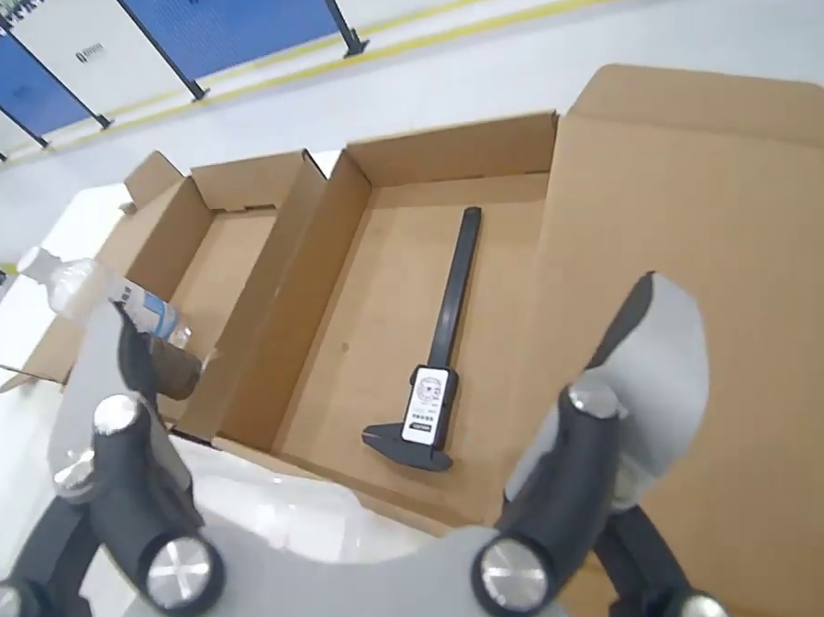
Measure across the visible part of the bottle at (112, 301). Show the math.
Real span ~ 18.2 cm
Edges: (16, 265), (189, 330)
Span in the image = sqrt((189 - 16)**2 + (330 - 265)**2) = 185 px
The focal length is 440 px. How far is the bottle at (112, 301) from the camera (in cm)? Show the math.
Depth = focal length * real span / span in the image = 440 * 18.2 / 185 = 43.3 cm
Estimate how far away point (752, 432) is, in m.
0.210
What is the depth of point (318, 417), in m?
0.380
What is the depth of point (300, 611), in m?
0.055
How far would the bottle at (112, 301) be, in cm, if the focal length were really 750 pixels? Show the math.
Depth = focal length * real span / span in the image = 750 * 18.2 / 185 = 73.8 cm
